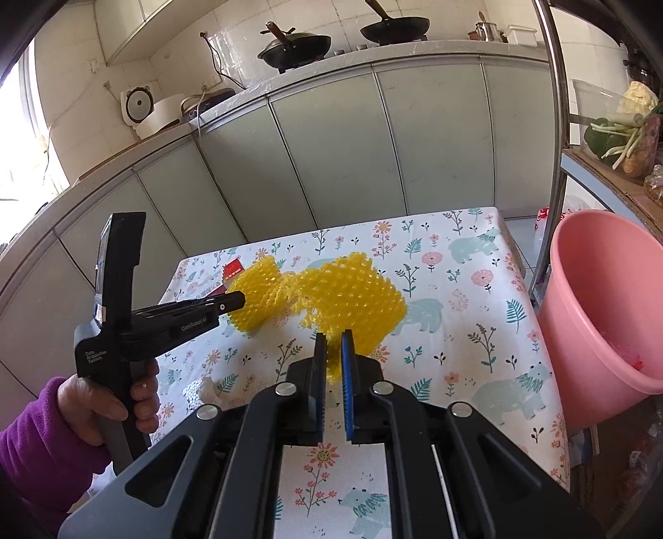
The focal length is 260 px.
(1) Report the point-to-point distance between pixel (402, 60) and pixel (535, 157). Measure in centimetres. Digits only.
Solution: 64.3
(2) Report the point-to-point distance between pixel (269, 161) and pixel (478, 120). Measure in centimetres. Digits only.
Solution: 82.5
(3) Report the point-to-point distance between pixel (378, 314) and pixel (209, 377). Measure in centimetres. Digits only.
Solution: 18.8
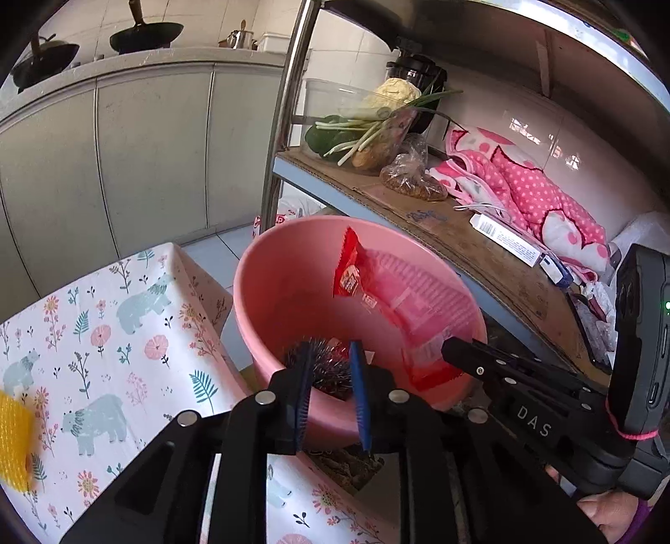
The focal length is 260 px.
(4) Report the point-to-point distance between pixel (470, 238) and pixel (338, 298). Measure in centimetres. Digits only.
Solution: 20.7
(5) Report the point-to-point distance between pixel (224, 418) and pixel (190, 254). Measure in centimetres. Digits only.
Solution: 101.6
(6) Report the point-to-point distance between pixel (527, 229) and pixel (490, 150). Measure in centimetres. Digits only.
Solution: 19.0
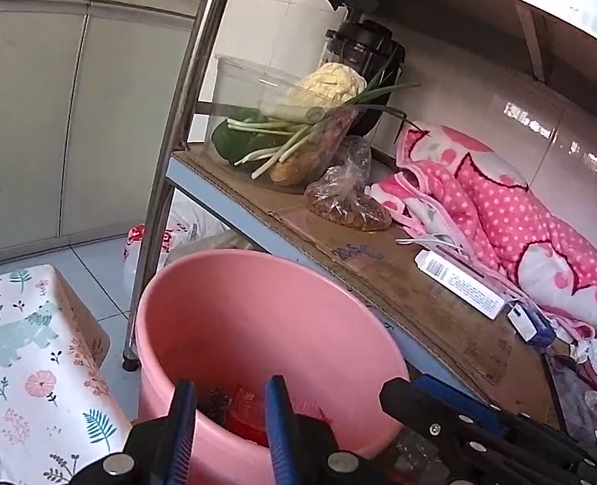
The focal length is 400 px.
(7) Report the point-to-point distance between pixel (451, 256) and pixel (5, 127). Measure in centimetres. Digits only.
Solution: 93.2
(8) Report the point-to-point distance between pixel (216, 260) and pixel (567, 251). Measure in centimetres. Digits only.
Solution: 53.9
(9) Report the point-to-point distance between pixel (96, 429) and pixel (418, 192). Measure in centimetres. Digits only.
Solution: 53.1
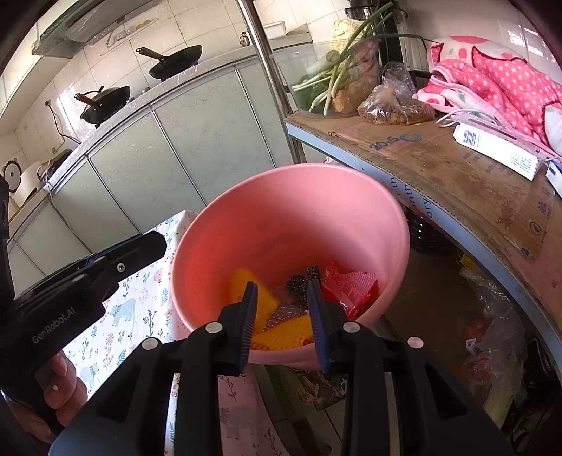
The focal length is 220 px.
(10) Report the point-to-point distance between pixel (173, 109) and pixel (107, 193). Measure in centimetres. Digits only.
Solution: 51.4
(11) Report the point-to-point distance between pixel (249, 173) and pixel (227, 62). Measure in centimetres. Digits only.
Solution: 54.9
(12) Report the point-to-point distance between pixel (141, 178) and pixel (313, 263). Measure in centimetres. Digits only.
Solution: 90.6
